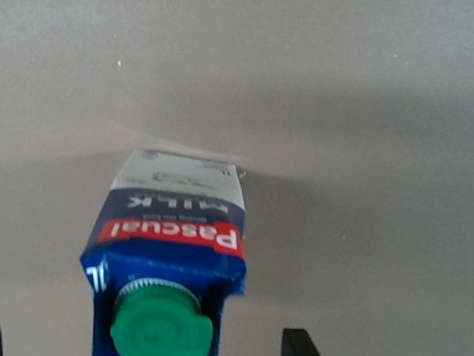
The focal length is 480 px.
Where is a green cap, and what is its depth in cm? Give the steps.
Pixel: (159, 328)
Edge pixels: (111, 328), (212, 328)
Size in the image = 212 - 111 = 101 px
Real size ≈ 3.6 cm
Distance from the camera = focal length × real size / size in the image = 480 × 3.6 / 101 = 17.1 cm
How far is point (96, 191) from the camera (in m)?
0.36
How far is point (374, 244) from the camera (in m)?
0.36
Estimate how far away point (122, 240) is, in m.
0.18
